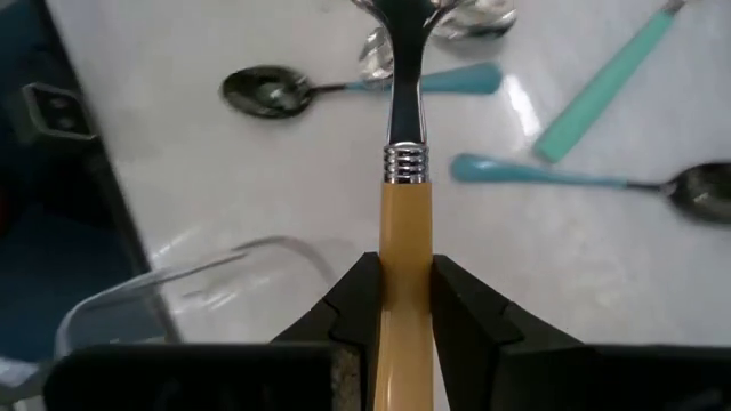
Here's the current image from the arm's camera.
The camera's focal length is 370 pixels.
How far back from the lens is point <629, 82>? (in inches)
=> 10 inches.
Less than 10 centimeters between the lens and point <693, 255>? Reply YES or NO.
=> NO.
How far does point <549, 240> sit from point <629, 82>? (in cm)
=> 12 centimeters.
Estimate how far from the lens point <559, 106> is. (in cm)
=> 25 centimeters.
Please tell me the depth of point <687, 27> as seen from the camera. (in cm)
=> 23 centimeters.
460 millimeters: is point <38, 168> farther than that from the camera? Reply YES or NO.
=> NO.
